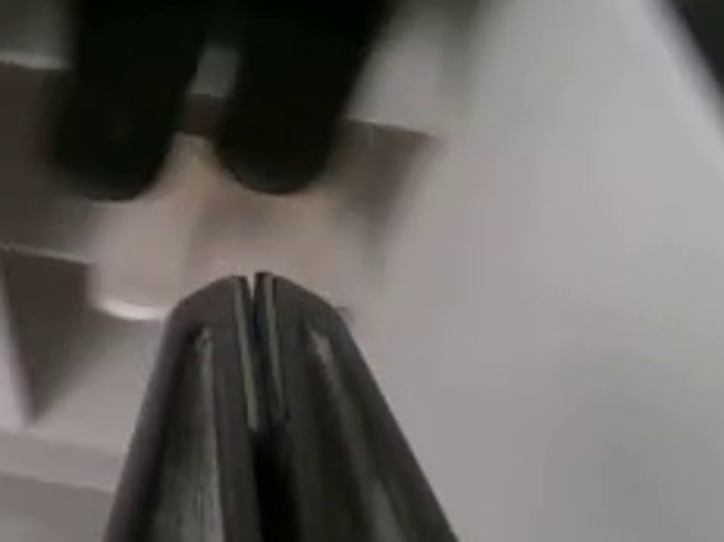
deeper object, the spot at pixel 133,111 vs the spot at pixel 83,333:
the spot at pixel 83,333
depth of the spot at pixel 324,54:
614 millimeters
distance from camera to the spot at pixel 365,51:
620 millimeters
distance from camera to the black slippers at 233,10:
627 millimeters
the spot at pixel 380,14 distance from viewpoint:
624 millimeters
